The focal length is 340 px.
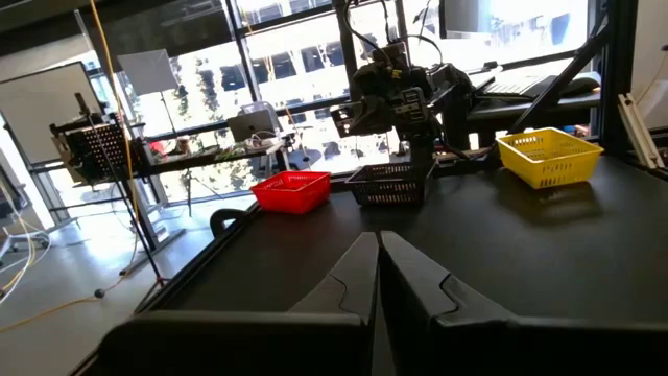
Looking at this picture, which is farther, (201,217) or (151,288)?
(201,217)

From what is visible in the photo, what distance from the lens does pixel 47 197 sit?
11.974 feet

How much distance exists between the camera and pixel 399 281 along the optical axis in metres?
0.077

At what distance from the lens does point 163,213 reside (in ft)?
12.084

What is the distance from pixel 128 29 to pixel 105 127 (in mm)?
1586

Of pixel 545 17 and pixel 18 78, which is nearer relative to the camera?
pixel 545 17

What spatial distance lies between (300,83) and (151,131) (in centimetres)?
169.2

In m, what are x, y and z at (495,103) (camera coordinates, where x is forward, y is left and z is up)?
(1.016, -0.478, 0.264)

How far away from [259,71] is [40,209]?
2.904 meters

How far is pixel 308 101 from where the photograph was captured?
2938mm

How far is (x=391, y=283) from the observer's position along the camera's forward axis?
84 millimetres

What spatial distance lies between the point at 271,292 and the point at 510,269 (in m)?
0.300

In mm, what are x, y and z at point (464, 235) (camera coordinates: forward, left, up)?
(487, -185, -64)

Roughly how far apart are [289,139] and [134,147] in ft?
3.370

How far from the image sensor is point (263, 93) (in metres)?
3.030

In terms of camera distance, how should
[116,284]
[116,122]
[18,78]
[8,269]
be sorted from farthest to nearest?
[8,269], [18,78], [116,284], [116,122]

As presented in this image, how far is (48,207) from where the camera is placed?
11.973 feet

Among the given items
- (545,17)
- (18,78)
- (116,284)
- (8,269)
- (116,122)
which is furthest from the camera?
(8,269)

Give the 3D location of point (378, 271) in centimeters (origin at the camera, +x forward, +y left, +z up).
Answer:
(9.0, -1.1, -2.1)

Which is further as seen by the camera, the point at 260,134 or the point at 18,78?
the point at 18,78

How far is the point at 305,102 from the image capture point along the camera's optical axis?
2937 millimetres

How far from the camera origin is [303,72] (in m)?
2.892

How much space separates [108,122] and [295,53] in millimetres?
1517
